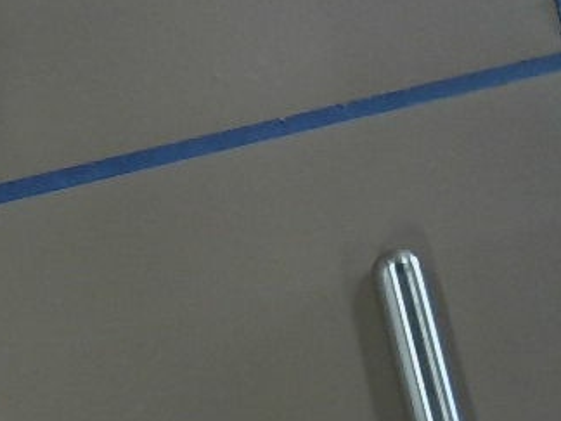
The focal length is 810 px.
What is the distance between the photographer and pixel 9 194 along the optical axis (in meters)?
0.374

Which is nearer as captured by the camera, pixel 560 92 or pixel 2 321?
pixel 2 321

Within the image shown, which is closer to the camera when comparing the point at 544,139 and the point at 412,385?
the point at 412,385

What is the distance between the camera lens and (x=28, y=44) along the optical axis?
1.263ft

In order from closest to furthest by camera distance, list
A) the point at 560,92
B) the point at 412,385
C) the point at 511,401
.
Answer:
1. the point at 412,385
2. the point at 511,401
3. the point at 560,92

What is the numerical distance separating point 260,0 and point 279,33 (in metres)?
0.019

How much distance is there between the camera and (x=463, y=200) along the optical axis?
1.393ft

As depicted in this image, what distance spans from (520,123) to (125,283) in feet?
0.727

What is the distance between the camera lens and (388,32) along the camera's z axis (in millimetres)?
428

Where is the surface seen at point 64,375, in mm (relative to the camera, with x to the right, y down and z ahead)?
(-101, 77, 368)

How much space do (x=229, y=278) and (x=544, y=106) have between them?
0.192 meters

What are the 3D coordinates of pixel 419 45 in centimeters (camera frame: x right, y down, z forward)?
(7.1, -8.5, 43.1)

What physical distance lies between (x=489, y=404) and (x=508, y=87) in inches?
6.48

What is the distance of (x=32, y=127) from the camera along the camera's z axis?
0.380 m

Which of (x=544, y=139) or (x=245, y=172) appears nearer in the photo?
(x=245, y=172)

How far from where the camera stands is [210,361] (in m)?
0.384

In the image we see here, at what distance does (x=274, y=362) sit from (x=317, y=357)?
0.072 ft

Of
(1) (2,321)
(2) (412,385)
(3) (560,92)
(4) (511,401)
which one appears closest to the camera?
(1) (2,321)

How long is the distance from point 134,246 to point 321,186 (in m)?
0.099

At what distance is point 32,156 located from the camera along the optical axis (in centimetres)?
37.8

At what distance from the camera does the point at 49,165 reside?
0.380 meters

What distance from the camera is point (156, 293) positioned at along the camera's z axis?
1.256 ft

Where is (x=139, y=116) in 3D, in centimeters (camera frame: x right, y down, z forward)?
(-6.9, -4.6, 39.2)
